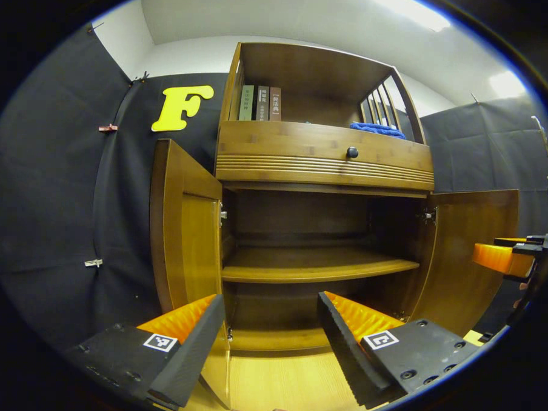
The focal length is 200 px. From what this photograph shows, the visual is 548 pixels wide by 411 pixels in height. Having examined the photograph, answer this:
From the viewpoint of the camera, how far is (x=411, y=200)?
0.481 m

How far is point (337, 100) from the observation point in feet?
2.601

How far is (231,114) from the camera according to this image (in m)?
0.463

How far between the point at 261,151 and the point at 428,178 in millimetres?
440

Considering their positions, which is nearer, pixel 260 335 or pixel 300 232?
pixel 260 335

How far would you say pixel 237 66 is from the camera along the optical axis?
16.68 inches

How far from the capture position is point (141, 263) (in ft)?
2.375

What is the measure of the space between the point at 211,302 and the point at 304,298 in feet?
2.617

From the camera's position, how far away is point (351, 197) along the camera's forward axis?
771 millimetres

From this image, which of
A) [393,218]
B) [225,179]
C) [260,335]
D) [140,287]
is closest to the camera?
[225,179]

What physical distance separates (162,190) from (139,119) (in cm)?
96.6

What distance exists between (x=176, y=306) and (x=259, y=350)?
1.729 feet

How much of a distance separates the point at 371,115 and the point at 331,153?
0.558 m

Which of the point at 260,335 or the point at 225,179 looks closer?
the point at 225,179

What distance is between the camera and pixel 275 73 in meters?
0.610

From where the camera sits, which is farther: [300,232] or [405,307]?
[300,232]

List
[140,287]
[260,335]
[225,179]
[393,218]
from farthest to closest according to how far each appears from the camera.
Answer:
1. [140,287]
2. [393,218]
3. [260,335]
4. [225,179]

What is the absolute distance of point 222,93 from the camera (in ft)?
2.628

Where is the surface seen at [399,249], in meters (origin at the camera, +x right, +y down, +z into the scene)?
(0.414, 0.163, 0.526)

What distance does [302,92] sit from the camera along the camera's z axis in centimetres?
75.6

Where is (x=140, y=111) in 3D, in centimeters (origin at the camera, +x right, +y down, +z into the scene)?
(-67.2, -54.1, 69.7)

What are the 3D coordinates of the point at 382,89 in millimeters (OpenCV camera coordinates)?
(469, -558, 585)

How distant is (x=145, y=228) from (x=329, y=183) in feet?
2.592
